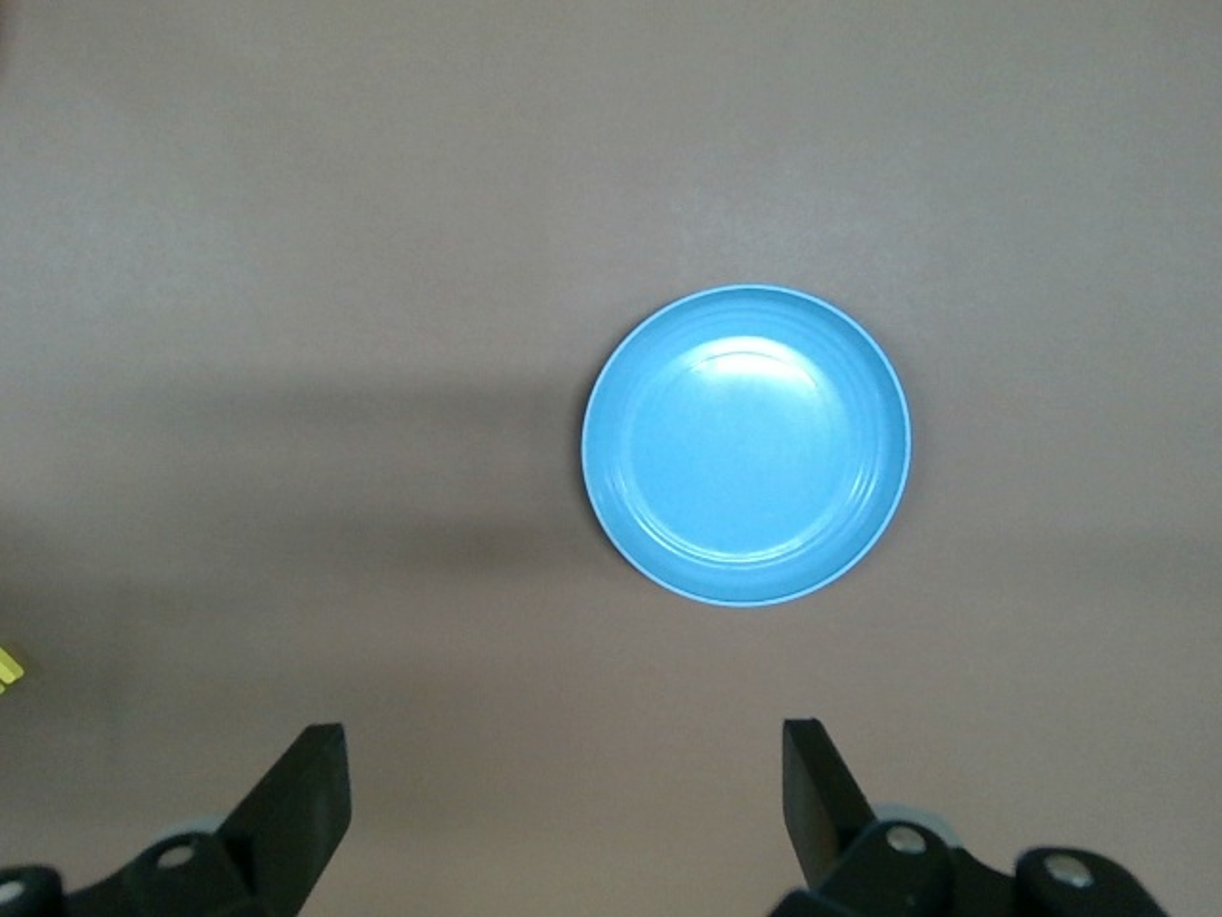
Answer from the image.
Operator: how far away is the blue plate @ (749, 430) from the camera in this shot
(in cm) Don't use digits.
Robot: Forty-six centimetres
Operator: Any idea how wide the blue plate @ (749, 430) is (cm)? Don't use digits.
Robot: Twenty centimetres
